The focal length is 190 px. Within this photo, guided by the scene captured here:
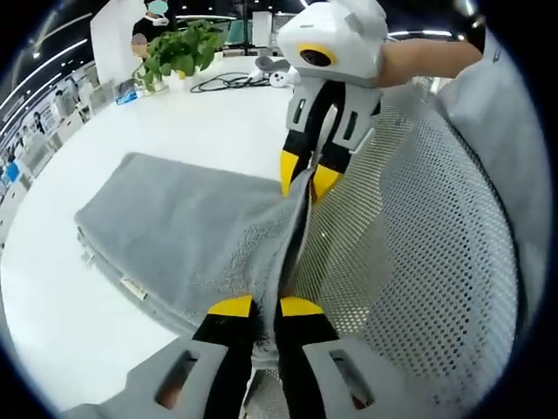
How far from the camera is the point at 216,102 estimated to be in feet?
1.419

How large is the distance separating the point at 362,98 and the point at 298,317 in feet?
0.536

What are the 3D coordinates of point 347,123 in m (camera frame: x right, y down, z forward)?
(0.063, -0.075, 0.134)

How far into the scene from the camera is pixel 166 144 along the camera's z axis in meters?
0.308

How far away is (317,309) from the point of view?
8.4cm

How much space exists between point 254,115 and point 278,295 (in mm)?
382

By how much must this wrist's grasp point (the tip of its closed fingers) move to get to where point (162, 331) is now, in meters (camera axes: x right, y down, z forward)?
(-0.106, 0.067, 0.007)

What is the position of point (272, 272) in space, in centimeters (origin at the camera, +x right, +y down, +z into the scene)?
(0.0, 3.8, 11.3)

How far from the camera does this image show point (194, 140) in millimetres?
311

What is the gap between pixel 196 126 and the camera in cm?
34.7

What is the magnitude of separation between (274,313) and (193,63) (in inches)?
29.50

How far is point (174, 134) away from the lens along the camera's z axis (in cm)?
32.9

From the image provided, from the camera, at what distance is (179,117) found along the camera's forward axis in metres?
0.383

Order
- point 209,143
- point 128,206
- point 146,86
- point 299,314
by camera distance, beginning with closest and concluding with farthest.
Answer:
point 299,314 < point 128,206 < point 209,143 < point 146,86

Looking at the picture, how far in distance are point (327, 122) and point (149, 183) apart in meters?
0.234

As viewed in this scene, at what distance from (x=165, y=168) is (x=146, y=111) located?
438 mm

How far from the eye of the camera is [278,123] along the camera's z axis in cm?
35.4

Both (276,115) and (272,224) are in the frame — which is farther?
(276,115)

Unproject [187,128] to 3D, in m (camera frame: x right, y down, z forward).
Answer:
(-0.186, -0.181, 0.342)

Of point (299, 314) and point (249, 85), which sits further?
point (249, 85)

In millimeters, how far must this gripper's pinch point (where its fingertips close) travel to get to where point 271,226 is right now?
44

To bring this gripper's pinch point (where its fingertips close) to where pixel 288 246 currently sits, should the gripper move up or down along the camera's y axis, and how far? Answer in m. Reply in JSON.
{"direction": "up", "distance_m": 0.027}

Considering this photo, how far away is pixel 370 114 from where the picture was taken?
12.0 centimetres

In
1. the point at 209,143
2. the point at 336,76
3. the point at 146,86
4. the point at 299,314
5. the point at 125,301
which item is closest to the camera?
the point at 299,314

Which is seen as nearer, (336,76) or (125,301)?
(336,76)

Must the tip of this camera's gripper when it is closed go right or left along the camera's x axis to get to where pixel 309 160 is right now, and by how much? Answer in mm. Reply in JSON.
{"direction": "right", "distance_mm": 41}

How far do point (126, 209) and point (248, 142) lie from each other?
22.4 centimetres
